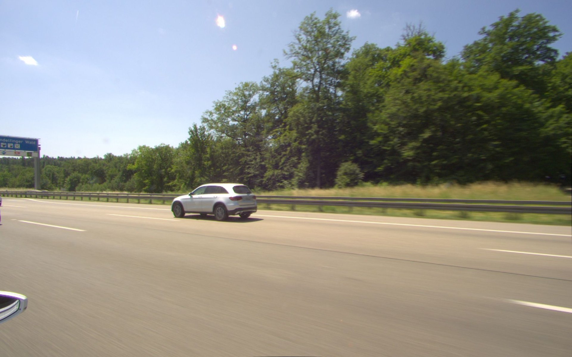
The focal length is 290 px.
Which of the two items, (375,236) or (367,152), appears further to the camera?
(367,152)

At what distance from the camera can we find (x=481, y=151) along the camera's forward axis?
2905cm

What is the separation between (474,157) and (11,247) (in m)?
32.5

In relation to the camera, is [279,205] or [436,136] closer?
[279,205]

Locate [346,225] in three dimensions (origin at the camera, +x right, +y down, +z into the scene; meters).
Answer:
(2.46, 1.62, 11.90)

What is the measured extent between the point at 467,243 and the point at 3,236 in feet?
44.8

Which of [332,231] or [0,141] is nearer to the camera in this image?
[332,231]

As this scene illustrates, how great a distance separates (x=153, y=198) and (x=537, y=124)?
3796 cm

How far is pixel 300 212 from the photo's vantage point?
1809 centimetres

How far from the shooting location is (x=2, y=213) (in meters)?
11.0

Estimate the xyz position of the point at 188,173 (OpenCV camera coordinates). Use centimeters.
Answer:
(-2466, -257, 7383)

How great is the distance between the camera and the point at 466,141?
30.8 metres

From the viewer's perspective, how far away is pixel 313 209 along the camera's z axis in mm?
19197

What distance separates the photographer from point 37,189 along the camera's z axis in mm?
48769

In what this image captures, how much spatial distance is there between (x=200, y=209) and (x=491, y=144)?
29108 millimetres

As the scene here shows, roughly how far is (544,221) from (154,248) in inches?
632

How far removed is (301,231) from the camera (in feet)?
33.8

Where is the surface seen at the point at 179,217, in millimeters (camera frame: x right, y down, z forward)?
(-5558, 1657, 15186)

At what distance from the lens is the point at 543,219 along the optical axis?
1456 centimetres

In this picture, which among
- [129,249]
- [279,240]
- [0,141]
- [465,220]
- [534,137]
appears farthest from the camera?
[0,141]

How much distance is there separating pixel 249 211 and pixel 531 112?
3171 centimetres

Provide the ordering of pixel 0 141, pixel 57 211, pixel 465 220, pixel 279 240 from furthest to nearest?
pixel 0 141 > pixel 57 211 > pixel 465 220 > pixel 279 240

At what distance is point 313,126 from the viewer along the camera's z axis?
1515 inches
